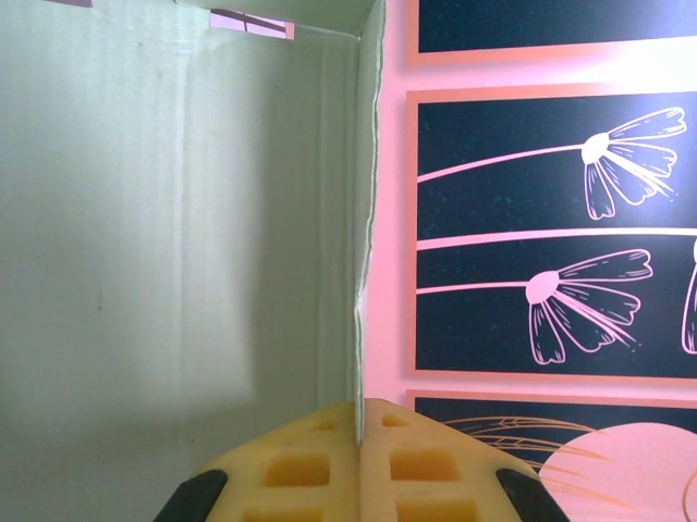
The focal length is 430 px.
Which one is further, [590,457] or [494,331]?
[590,457]

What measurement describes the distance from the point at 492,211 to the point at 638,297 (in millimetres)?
187

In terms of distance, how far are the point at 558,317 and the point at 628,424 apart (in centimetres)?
18.4

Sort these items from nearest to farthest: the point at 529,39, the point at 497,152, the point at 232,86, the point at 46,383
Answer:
the point at 46,383 → the point at 232,86 → the point at 529,39 → the point at 497,152

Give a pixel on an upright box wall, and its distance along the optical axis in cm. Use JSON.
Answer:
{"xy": [163, 272], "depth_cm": 10.4}

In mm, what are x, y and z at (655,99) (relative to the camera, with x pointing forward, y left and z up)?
(378, -273, 148)

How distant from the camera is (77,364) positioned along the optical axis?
0.312 ft

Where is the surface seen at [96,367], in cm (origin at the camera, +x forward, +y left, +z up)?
(9.7, 5.7, -2.3)

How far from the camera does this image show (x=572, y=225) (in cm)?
43.3

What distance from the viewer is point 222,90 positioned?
0.12 metres

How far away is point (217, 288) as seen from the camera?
0.11m

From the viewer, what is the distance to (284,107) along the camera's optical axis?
0.12m

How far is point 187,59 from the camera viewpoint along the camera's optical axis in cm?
11.3

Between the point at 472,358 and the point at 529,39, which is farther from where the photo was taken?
the point at 472,358

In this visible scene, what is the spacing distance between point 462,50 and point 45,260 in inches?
15.12

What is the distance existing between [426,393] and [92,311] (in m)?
0.49

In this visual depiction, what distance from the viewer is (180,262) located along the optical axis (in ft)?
0.35

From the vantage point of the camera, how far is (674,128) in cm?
38.6
